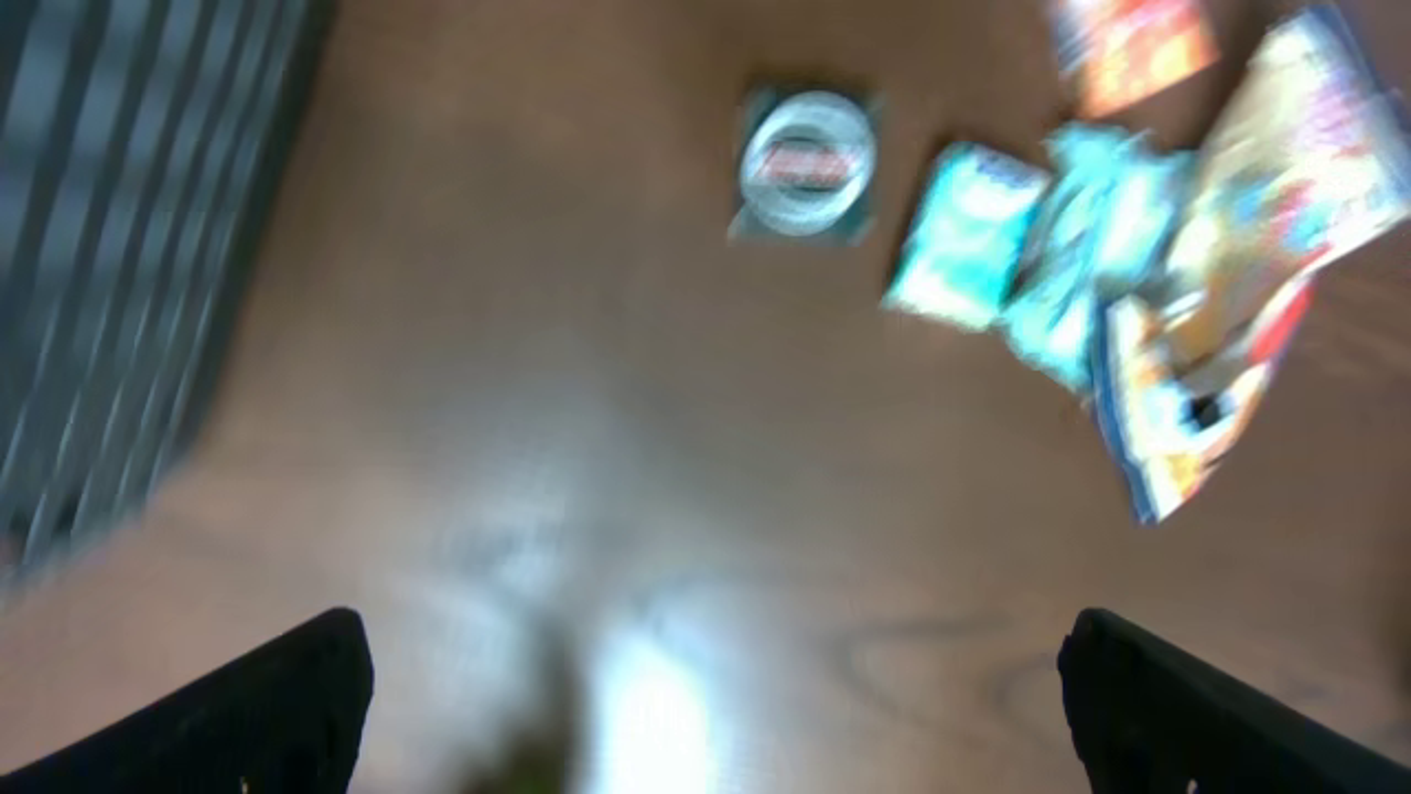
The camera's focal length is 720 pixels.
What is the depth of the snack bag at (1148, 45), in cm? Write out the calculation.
Physical span ≈ 7.3 cm
Opposite edges: (1062, 61), (1209, 34)
Apparent span = √((1209 − 1062)² + (61 − 34)²) = 149 px
Distance from the camera = focal length × physical span / apparent span = 720 × 7.3 / 149 = 35.3 cm
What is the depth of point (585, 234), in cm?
35.6
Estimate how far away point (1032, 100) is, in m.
0.36
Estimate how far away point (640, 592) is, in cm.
38.4
